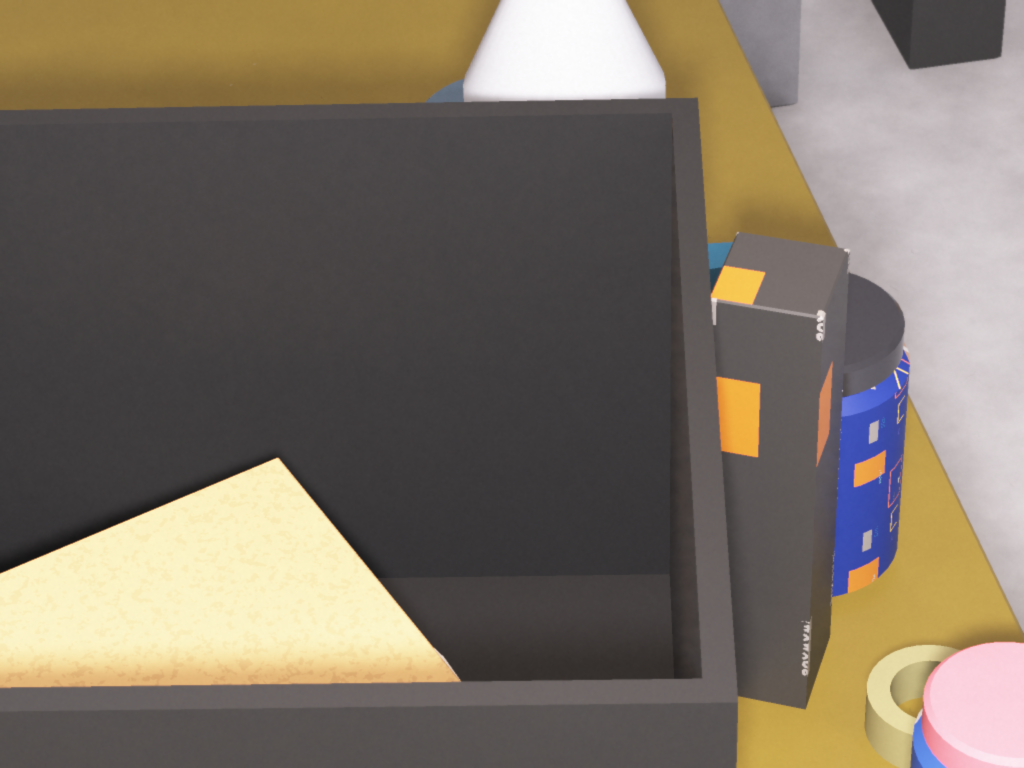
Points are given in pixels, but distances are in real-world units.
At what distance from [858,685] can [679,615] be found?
0.117 meters

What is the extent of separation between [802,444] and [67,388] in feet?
0.922

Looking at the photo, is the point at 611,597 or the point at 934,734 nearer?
the point at 934,734

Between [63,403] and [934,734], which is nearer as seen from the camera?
[934,734]

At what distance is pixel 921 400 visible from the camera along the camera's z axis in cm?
228.6

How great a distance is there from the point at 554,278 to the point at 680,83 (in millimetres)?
393

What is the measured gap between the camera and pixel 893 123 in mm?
2584

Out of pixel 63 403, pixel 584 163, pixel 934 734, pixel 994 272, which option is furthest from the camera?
pixel 994 272

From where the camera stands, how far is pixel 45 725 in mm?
820

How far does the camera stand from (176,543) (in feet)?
3.433

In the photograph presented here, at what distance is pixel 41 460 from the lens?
3.743 ft

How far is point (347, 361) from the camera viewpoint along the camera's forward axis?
1.109 metres

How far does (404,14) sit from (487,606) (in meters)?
0.448

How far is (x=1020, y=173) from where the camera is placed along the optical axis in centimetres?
251.9

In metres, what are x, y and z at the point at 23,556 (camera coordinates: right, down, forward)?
(-0.192, 0.068, 1.172)

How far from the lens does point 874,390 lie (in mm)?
1105

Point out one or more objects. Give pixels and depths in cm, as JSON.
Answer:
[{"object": "box", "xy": [780, 453], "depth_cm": 104.3}]

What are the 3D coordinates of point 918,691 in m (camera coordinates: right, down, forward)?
(0.153, 0.115, 1.118)
